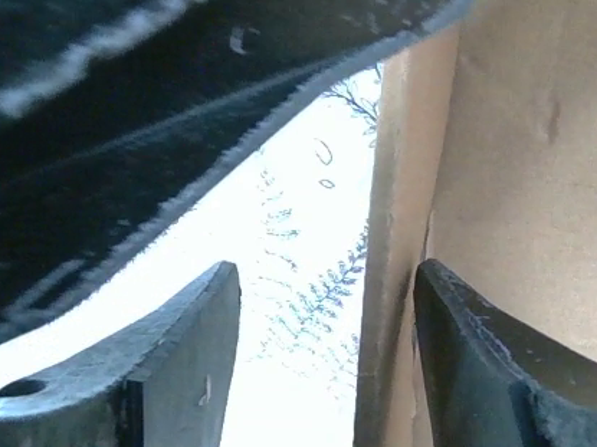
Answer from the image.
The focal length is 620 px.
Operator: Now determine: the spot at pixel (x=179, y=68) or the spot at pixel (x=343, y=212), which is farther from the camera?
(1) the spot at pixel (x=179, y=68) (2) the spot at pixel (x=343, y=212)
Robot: 2
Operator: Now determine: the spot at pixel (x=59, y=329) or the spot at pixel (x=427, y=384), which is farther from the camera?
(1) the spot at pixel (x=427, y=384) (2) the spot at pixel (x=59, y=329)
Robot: 2
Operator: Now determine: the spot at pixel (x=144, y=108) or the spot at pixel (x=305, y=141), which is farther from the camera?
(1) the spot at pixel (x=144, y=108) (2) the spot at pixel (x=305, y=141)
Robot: 2
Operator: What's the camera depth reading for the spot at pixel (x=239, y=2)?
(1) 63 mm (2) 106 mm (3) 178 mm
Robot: 1
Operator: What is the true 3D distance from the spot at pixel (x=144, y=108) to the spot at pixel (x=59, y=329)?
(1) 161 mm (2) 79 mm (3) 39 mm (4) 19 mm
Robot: 1
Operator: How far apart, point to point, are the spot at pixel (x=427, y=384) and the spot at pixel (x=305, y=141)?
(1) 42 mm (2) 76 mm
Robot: 2
